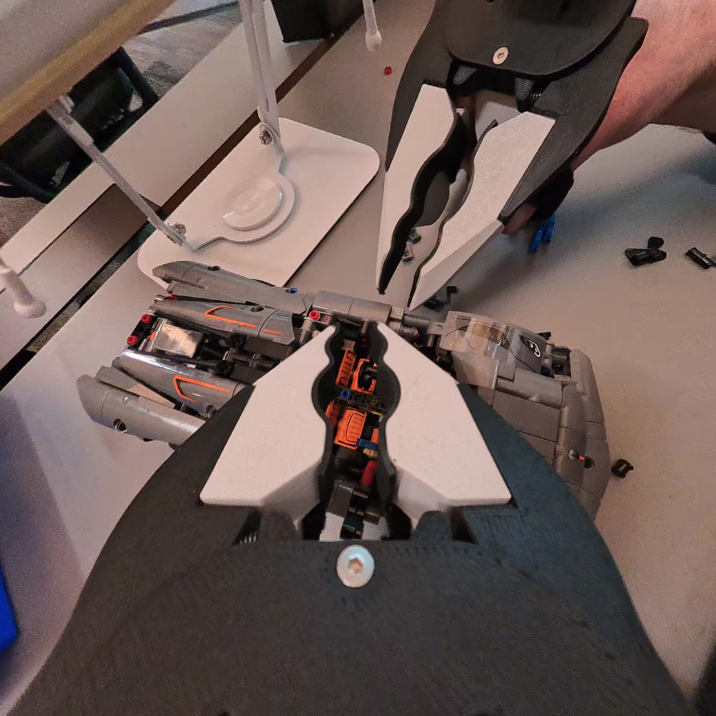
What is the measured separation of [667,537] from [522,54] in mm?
243

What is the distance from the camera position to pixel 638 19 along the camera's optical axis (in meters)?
0.11

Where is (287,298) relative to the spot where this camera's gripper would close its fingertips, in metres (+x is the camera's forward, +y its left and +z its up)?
(0.038, 0.045, 0.022)

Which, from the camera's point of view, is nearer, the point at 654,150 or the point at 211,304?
the point at 211,304

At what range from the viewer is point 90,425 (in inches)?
9.84

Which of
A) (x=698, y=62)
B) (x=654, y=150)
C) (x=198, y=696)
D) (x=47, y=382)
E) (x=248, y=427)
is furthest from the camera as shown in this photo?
(x=47, y=382)

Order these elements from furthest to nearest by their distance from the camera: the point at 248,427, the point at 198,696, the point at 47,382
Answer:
the point at 47,382
the point at 248,427
the point at 198,696

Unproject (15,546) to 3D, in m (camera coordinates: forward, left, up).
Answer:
(0.226, 0.258, -0.142)

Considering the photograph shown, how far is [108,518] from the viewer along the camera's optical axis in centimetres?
22.0

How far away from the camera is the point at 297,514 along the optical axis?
71 millimetres

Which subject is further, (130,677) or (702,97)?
(702,97)

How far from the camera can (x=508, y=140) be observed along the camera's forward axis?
13.3 centimetres

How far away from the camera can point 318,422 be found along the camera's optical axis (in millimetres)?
81

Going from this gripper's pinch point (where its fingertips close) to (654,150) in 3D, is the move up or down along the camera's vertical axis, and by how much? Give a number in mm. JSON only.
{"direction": "up", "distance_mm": 149}

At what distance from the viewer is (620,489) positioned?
170mm

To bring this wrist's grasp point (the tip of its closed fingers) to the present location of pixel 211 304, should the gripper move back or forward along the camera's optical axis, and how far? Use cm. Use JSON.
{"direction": "forward", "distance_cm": 3.3}

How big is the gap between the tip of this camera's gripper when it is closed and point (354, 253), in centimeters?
13.2

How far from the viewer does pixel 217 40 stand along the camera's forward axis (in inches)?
73.58

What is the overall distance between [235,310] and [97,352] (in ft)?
0.64

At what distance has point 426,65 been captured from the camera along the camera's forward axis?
0.15 metres

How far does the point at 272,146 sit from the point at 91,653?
37.7 centimetres

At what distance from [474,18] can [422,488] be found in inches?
7.47

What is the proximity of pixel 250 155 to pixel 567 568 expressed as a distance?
0.40 m

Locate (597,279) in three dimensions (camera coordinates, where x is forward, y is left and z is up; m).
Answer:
(0.212, -0.170, 0.055)

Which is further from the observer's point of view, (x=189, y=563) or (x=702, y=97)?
(x=702, y=97)

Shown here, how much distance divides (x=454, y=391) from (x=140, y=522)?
82 mm

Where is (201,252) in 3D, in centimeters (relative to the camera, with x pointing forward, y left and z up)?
(28.8, 15.0, 10.1)
